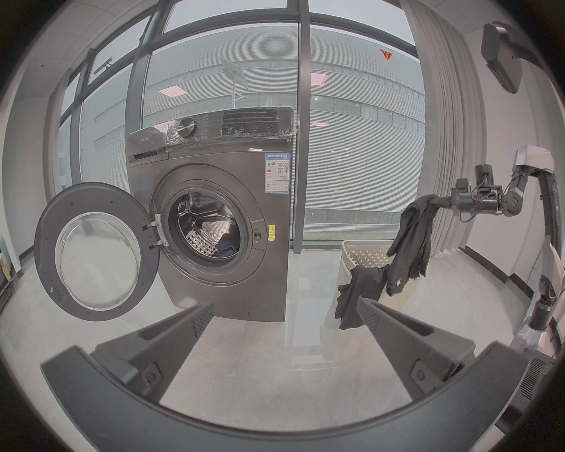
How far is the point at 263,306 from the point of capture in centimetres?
59.9

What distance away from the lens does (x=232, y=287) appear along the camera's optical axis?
561 millimetres

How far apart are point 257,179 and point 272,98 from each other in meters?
0.95

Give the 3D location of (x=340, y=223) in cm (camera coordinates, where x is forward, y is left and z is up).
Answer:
(129.5, -51.5, 1.8)

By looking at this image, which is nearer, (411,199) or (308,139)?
(308,139)

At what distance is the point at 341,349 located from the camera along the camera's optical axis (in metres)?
0.51

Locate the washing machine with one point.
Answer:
[223,217]

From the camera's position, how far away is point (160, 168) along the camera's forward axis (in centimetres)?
39.7

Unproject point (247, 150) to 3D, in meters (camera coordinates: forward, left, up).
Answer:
(0.378, 0.092, 0.200)

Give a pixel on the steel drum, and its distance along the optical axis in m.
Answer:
(206, 232), 0.780 m

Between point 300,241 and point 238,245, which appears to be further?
point 300,241

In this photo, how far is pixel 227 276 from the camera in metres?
0.54

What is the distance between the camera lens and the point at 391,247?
1.493 feet

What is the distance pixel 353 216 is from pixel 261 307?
41.93 inches

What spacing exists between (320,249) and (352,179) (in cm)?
64.2

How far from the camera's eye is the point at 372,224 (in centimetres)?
129.9

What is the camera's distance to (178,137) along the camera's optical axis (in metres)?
0.36

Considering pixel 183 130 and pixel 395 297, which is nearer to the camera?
pixel 183 130

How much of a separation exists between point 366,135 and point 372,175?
33.0 cm
